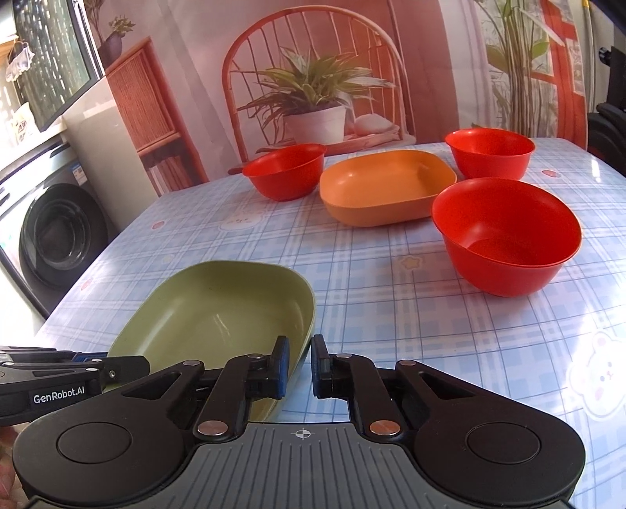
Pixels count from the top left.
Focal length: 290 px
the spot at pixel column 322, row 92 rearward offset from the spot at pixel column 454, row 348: 38.9 cm
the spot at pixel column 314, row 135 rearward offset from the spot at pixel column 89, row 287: 24.7 cm
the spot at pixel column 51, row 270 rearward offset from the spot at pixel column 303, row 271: 67.8 cm
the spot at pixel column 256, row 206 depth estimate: 39.6 cm
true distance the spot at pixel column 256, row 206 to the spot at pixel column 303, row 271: 17.7 cm
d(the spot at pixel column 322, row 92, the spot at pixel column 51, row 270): 125.2 cm
